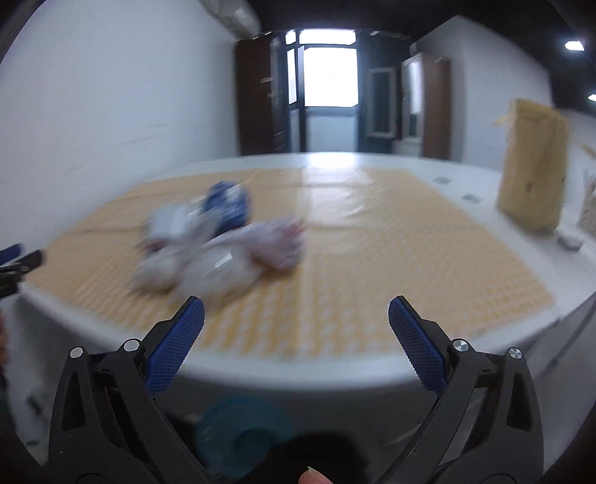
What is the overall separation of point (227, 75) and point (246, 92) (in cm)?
35.9

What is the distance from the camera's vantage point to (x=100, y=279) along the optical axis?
0.28 metres

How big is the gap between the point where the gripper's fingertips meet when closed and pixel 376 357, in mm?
116

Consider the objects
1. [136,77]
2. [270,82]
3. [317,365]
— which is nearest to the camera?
[317,365]

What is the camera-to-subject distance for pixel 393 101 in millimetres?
2614

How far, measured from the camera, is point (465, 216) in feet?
1.44

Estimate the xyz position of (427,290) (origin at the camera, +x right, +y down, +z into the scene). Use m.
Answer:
(0.168, 0.067, 0.251)

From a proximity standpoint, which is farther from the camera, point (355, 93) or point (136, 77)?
point (355, 93)

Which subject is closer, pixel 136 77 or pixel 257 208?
pixel 257 208

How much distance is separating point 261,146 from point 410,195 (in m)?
2.23

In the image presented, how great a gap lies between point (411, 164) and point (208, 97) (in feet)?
5.41

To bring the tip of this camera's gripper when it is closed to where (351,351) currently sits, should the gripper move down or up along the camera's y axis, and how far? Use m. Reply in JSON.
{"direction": "down", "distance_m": 0.069}

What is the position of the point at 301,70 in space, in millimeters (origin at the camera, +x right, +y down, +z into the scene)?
(104, -2616, 2900)

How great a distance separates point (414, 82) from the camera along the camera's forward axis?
2021 mm

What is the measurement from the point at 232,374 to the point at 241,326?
5.8cm

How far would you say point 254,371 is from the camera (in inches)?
6.95

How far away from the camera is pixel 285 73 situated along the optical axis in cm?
253.2

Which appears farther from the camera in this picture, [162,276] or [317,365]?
[162,276]

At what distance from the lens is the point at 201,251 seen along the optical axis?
0.855ft

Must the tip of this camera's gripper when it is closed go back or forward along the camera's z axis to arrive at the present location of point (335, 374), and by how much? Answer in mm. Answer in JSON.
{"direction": "forward", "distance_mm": 42}

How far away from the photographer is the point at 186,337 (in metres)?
0.09

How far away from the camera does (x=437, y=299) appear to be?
23.5cm

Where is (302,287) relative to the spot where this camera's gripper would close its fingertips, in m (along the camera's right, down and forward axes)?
(0.008, 0.024, 0.146)

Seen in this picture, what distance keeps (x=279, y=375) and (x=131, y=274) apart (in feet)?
0.94

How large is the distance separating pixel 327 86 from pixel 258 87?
1.54 m

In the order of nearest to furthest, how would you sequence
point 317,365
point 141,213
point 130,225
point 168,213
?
1. point 317,365
2. point 168,213
3. point 130,225
4. point 141,213

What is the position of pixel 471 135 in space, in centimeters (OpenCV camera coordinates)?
(183.2, -106.5, 167.9)
